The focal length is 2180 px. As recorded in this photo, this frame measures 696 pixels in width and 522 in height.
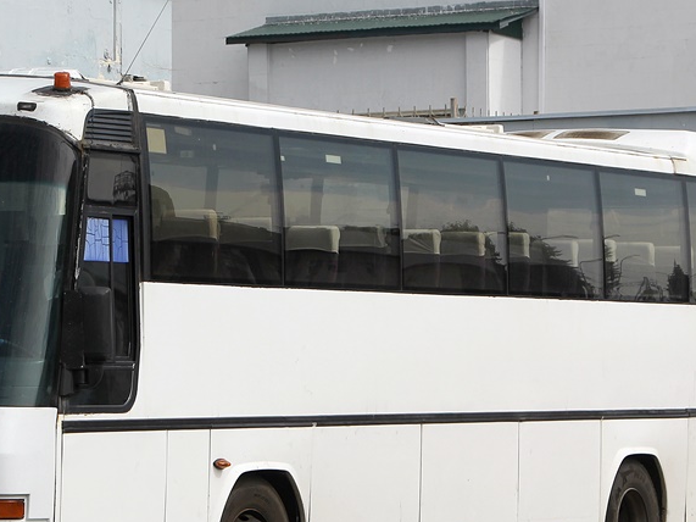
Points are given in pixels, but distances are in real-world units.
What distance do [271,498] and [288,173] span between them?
2068mm

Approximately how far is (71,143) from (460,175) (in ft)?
13.3

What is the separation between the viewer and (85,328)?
12009mm

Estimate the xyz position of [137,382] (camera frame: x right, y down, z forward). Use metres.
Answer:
(-1.22, 0.70, 12.59)

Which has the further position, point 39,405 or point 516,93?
point 516,93

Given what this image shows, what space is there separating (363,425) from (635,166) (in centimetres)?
442

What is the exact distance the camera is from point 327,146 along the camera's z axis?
14466 millimetres

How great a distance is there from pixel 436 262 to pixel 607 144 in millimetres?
3522

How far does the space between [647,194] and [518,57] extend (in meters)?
23.6

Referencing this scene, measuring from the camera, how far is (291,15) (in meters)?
43.6

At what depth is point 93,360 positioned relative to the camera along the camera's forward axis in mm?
12195

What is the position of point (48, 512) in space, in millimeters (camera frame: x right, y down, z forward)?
(-1633, 1373, 11827)

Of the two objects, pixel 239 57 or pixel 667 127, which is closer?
pixel 667 127

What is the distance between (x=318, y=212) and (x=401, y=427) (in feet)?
5.75

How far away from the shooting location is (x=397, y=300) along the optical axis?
14.9m

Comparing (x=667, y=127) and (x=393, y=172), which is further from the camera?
(x=667, y=127)

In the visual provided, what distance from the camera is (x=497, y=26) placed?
1598 inches

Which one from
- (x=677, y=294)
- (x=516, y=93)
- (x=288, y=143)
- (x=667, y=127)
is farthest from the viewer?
(x=516, y=93)

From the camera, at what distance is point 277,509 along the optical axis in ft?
45.3

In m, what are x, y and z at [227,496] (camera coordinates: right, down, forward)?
(-0.74, 1.44, 13.29)

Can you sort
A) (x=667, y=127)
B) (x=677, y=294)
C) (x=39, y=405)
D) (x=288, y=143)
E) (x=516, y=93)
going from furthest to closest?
(x=516, y=93), (x=667, y=127), (x=677, y=294), (x=288, y=143), (x=39, y=405)

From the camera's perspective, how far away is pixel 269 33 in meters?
42.6

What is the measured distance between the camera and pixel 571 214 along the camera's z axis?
16.9m
